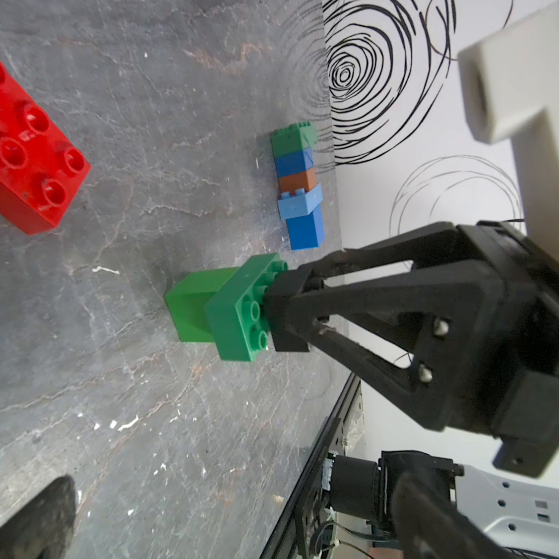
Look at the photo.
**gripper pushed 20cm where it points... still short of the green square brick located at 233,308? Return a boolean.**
False

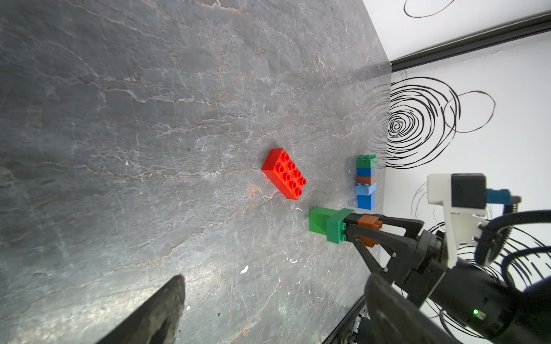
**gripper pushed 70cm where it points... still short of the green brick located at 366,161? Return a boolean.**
False

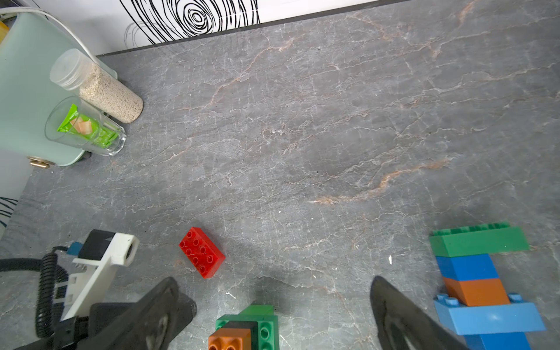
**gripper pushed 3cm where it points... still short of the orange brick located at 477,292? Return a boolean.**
True

